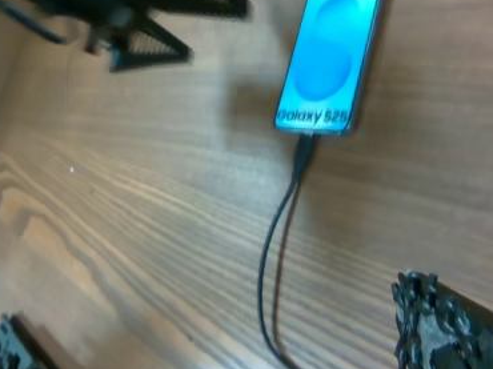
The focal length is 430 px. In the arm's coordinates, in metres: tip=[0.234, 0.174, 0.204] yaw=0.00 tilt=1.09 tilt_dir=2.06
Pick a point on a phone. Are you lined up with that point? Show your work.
Phone: at (320, 96)
Where the gripper would land, going straight down: (447, 329)
Offset right in the image ~ -0.050 m
Offset up in the image ~ 0.167 m
Image right, in the arm's axes = (cos(yaw), sin(yaw)) = (cos(0.00), sin(0.00)) = (1.000, 0.000)
Image up, in the arm's axes = (-sin(yaw), cos(yaw)) = (0.000, 1.000)
Move = offset right * image right + offset up * image up = -0.050 * (1.000, 0.000) + 0.167 * (0.000, 1.000) = (-0.050, 0.167) m
New position = tip + move = (0.234, 0.174) + (-0.050, 0.167) = (0.184, 0.341) m
Length of the move = sqrt((-0.050)**2 + 0.167**2) = 0.174 m
Lined up (within 0.02 m)? 0.174 >= 0.02, so no
